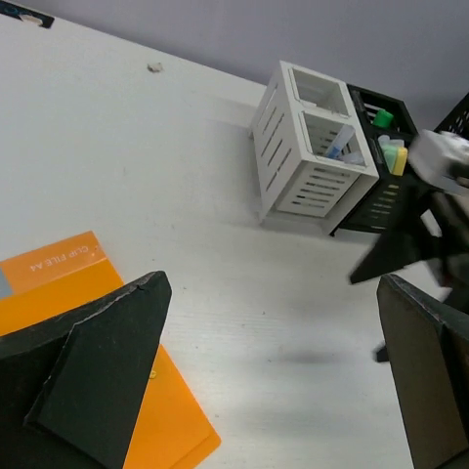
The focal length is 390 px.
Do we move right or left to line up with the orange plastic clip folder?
From the hand's current position, the orange plastic clip folder is to the left.

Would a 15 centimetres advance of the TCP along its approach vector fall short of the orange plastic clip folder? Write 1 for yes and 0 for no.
0

